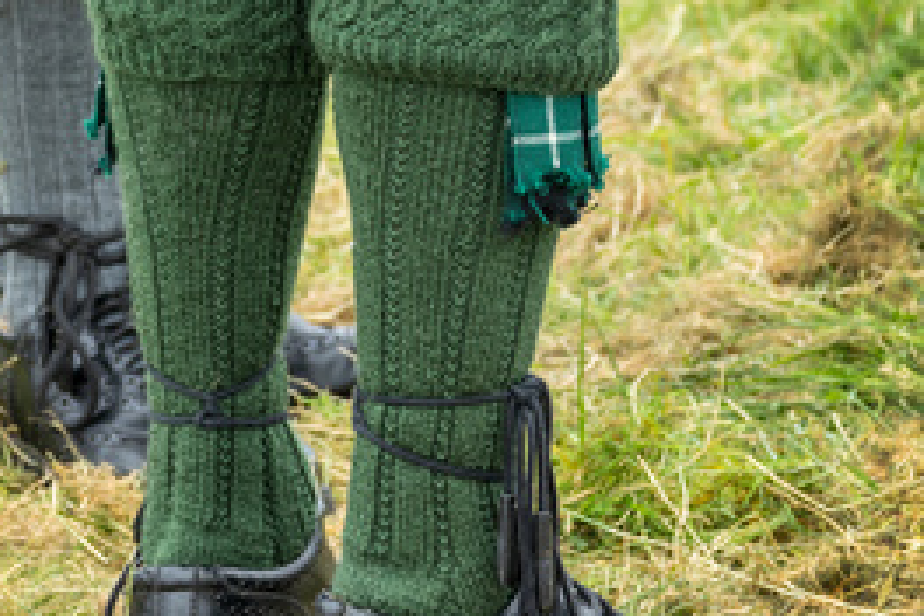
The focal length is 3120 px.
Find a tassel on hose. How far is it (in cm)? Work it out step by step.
Location: (551, 159)
Opposite edges: (544, 222), (561, 99)
Size in pixels = √((561 - 544)² + (222 - 99)²) = 124 px
Actual size ≈ 6.0 cm
Depth = focal length × actual size / size in pixels = 3120 × 6.0 / 124 = 151.0 cm
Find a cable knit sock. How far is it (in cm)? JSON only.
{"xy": [446, 201], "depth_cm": 153.6}
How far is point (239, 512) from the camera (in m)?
1.67
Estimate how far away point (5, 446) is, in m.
2.03
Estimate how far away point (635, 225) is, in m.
2.35
